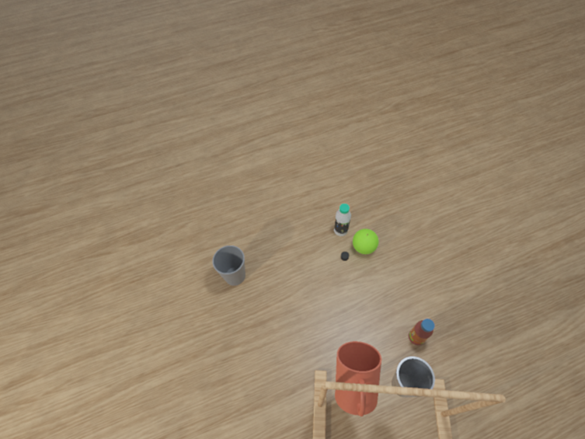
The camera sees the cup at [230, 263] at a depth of 110.0 centimeters.
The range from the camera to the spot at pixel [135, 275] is 112.0 centimeters.
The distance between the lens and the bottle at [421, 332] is 90.7 centimeters.
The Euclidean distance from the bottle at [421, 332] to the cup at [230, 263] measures 57.0 centimeters.
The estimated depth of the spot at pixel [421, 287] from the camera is 106.6 centimeters.
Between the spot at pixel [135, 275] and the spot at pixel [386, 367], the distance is 78.8 centimeters.
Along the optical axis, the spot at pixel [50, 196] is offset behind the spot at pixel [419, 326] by 39.1 centimeters.
